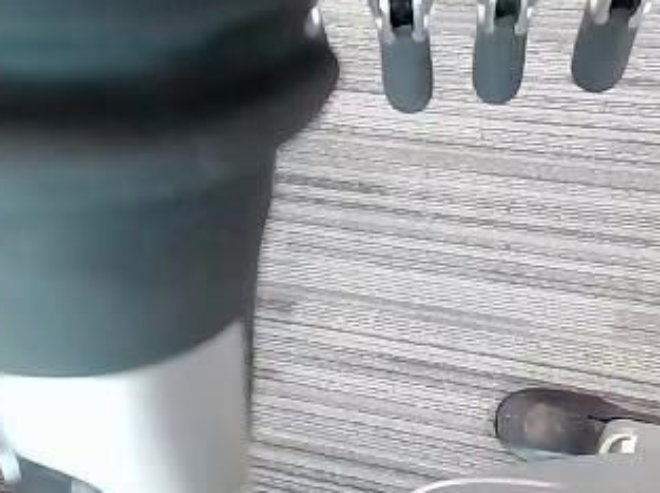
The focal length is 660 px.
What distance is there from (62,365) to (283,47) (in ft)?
0.12

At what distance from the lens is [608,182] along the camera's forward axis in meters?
0.55

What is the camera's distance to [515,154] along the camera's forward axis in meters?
0.57

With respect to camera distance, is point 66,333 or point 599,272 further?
point 599,272

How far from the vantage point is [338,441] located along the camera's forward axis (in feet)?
1.82

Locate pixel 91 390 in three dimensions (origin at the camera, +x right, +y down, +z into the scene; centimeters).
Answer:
(-2.2, 1.4, 6.5)

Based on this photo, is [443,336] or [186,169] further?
[443,336]

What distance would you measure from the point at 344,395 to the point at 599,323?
0.715ft

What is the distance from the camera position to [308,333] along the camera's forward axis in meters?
0.58

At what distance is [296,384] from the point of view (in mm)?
575

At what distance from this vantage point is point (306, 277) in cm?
59.4

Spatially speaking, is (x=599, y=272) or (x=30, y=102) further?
(x=599, y=272)

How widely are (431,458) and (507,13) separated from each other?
0.43 metres

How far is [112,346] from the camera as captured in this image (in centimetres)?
6.3

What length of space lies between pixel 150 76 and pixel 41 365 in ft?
0.10

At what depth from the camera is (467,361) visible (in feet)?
1.78

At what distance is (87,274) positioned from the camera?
0.192ft

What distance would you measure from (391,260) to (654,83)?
268 millimetres

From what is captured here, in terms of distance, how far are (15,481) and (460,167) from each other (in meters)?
0.54

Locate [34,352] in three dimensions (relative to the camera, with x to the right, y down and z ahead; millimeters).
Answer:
(-27, 10, 63)

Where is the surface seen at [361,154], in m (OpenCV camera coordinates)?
(0.030, -0.083, 0.610)
